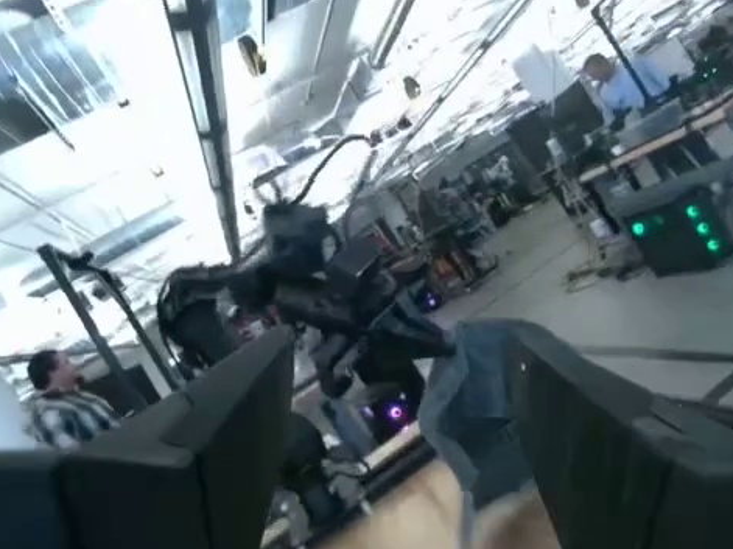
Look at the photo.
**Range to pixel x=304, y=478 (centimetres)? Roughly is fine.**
74

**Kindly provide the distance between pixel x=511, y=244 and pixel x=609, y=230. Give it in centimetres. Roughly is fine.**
89

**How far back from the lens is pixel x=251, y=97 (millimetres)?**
3905

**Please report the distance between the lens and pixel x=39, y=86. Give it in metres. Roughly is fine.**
2.40

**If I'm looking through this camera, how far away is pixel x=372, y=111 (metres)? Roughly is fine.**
4.67

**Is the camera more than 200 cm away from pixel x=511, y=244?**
Yes.

